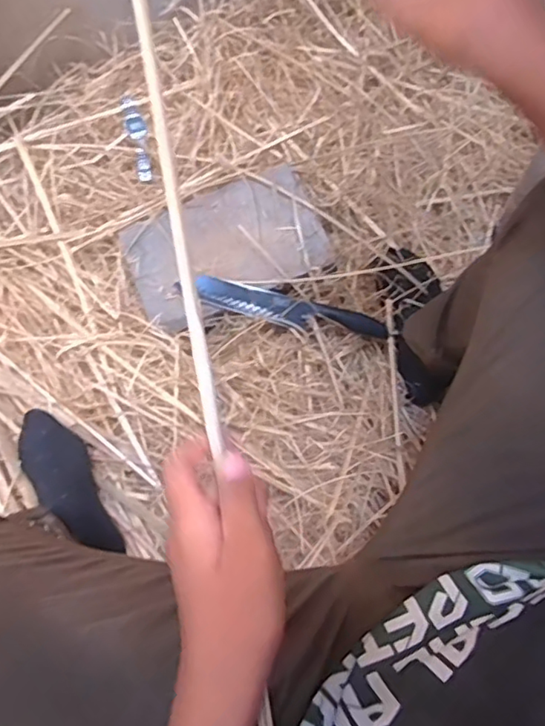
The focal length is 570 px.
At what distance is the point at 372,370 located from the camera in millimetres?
825

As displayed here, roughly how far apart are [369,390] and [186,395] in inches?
10.09

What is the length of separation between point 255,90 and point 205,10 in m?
0.152

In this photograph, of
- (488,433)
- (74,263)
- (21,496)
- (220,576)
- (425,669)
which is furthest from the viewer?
(74,263)

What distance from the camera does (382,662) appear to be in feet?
1.194

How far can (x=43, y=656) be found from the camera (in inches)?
13.48

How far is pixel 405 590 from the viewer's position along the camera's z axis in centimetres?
44.2

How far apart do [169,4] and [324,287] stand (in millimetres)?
553

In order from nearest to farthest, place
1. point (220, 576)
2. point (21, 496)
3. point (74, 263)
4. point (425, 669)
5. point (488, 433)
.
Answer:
point (220, 576), point (425, 669), point (488, 433), point (21, 496), point (74, 263)

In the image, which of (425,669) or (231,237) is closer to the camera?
(425,669)

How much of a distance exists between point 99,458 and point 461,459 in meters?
0.529

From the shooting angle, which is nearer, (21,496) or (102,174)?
(21,496)

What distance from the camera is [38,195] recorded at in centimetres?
89.3

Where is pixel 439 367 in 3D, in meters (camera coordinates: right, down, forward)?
(0.207, 0.005, 0.714)

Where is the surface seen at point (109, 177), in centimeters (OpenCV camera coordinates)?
(-25.8, -29.3, 90.8)

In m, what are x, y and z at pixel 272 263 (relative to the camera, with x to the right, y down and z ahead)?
(0.001, -0.139, 0.801)

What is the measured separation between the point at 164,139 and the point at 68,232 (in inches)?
21.63

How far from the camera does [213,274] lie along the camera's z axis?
2.650 feet

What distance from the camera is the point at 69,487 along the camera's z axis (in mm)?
742

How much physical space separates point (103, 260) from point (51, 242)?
0.276 feet

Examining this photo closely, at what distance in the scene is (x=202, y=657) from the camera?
295 mm

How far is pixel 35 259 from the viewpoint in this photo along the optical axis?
89.5 centimetres

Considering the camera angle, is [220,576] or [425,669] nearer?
[220,576]
